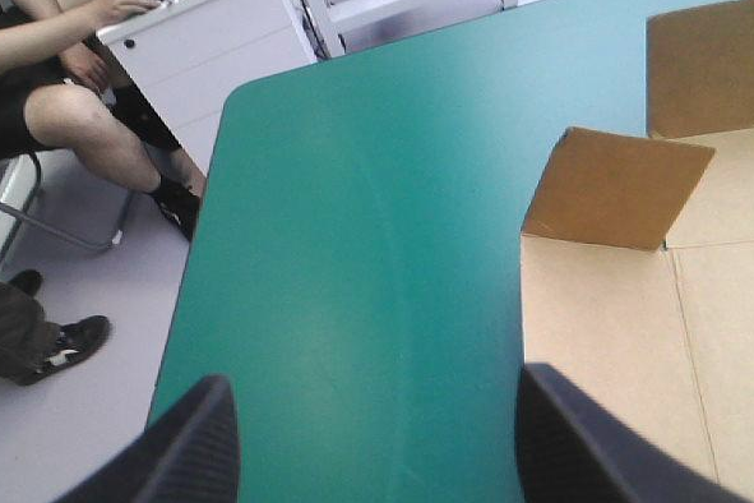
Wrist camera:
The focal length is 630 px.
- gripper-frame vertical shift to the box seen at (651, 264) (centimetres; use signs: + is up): -8
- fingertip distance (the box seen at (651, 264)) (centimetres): 35
